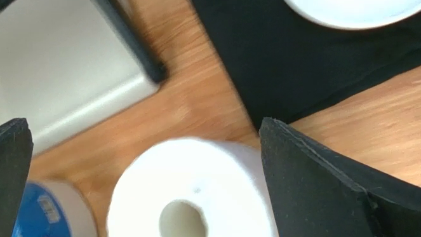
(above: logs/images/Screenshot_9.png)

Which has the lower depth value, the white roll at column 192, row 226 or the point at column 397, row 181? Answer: The point at column 397, row 181.
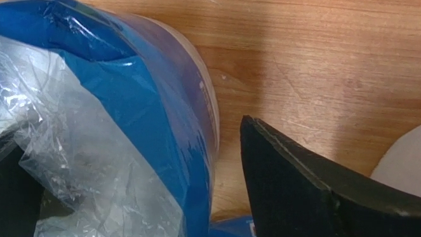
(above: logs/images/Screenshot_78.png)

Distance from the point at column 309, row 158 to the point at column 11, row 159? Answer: 3 inches.
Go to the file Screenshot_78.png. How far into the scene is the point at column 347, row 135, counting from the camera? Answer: 9 inches.
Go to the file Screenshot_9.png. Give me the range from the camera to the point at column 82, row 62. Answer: 15 inches.
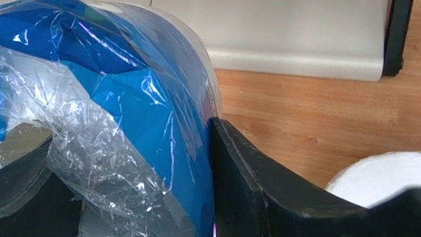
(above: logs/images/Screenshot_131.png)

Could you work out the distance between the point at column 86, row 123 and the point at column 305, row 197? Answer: 2 inches.
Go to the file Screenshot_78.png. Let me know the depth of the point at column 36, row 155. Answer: 4 inches.
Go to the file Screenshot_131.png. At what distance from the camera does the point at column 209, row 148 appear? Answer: 5 inches.
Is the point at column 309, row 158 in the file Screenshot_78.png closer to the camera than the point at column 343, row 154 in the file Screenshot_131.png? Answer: Yes.
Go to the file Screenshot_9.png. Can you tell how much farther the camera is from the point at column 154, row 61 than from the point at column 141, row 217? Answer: 4 inches.
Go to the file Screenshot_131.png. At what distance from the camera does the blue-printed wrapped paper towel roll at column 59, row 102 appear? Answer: 4 inches.
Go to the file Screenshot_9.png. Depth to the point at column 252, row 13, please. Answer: 14 inches.
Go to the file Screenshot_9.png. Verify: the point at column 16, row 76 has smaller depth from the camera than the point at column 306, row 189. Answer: No.
